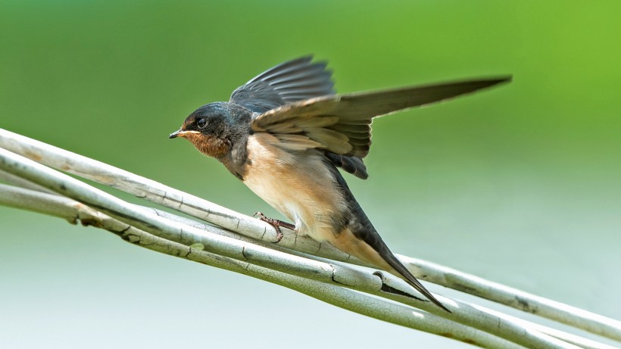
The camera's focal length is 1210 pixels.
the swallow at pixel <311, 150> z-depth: 0.533 meters
